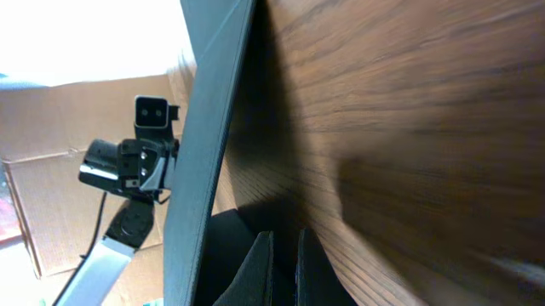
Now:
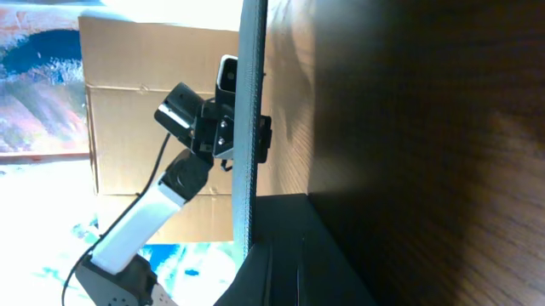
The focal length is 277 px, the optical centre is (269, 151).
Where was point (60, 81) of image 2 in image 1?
out of view
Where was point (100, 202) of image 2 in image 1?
[45, 284]
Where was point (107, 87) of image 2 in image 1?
[29, 159]
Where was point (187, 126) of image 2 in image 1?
[116, 177]
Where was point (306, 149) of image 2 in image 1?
[223, 167]
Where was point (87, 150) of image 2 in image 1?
[18, 232]
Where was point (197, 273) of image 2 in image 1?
out of view
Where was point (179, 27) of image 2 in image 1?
[96, 83]
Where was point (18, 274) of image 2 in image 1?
out of view
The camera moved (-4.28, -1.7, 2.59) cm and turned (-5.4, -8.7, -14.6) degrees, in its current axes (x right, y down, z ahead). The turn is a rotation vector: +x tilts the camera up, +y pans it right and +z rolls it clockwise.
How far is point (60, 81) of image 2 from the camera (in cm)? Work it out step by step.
Same point in image 1: out of view, so can't triangulate
Estimated depth ≈ 90.7 cm
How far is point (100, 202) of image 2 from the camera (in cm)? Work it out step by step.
Same point in image 1: (45, 284)
Lens distortion: small
Corrected for the turn = (45, 284) rotated by (5.4, 8.7, 14.6) degrees = (93, 195)
Parallax in x = 93 - 100 = -7 px, too small to triangulate
Estimated depth ≈ 101.9 cm
